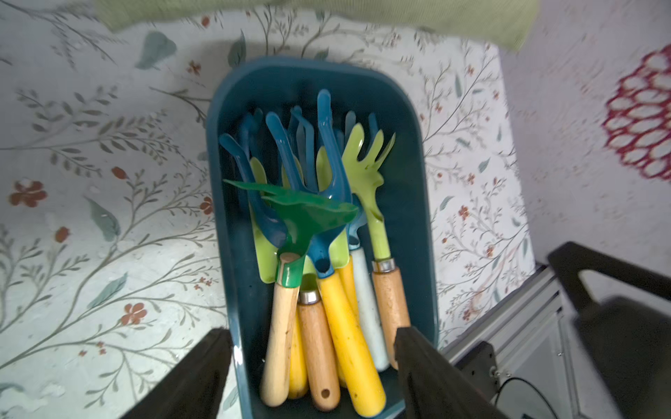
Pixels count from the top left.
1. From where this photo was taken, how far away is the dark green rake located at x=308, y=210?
It's about 14.7 centimetres away.
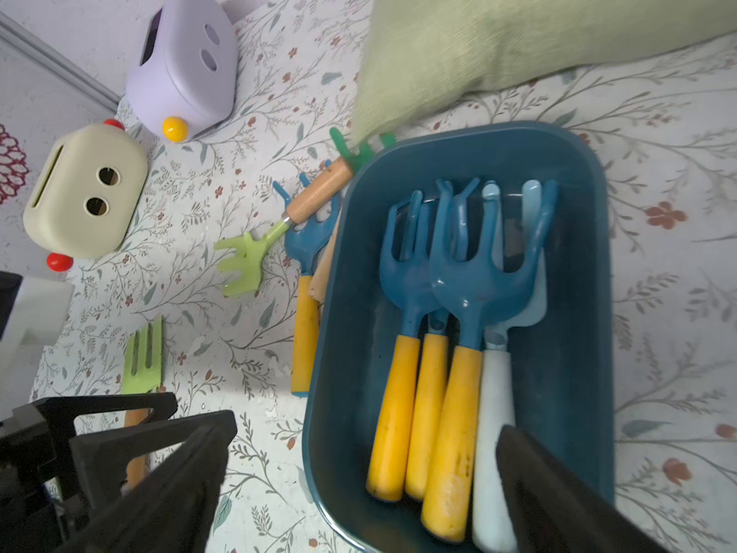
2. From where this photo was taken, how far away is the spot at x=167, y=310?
It's about 40.7 centimetres away.
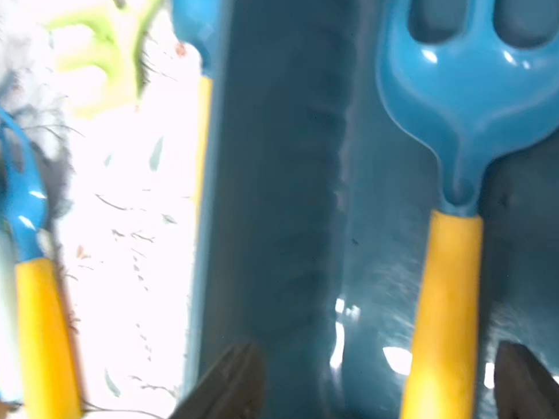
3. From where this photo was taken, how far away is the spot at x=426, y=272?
It's about 12.3 centimetres away.
